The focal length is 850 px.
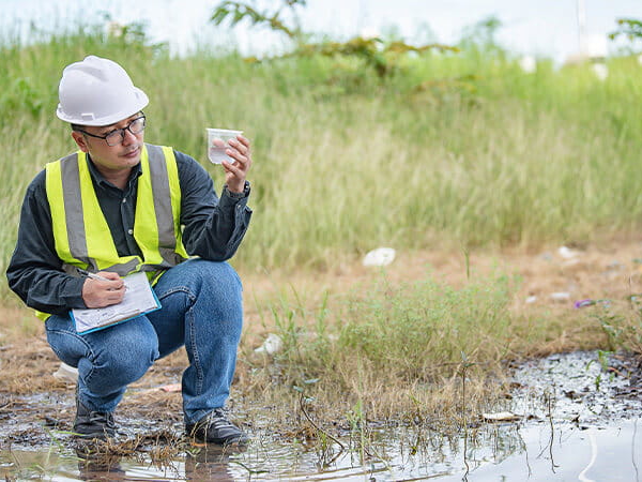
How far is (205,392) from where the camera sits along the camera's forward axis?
11.5 feet

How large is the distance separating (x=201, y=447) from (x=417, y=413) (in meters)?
0.93

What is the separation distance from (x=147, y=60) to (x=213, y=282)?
7.19 m

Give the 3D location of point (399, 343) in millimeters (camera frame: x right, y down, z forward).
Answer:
(402, 523, 4367)

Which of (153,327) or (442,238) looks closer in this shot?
(153,327)

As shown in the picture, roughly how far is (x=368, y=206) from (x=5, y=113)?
3.71m

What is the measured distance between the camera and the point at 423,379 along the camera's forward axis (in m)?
4.26

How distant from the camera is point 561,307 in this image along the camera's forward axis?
5.71m

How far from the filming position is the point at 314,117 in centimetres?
957

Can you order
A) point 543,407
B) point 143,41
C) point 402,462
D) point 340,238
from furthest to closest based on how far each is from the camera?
point 143,41, point 340,238, point 543,407, point 402,462

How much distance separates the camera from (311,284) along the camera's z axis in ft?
21.4

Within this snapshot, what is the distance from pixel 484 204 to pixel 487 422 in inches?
186

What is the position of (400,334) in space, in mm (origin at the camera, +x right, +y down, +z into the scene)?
(412, 484, 4406)

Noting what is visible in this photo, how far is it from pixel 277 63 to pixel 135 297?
849 cm

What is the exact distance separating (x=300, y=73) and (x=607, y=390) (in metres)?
7.95

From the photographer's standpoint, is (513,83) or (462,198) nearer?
(462,198)

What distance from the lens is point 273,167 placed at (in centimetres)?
836

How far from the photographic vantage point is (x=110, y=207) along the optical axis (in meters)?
3.41

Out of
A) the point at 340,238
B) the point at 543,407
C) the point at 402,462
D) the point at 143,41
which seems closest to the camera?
the point at 402,462

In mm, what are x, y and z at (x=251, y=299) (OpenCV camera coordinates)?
(-509, 430, 6285)

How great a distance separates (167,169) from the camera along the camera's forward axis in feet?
11.4

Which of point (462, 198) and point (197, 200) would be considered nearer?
point (197, 200)

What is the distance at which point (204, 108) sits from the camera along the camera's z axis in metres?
9.02
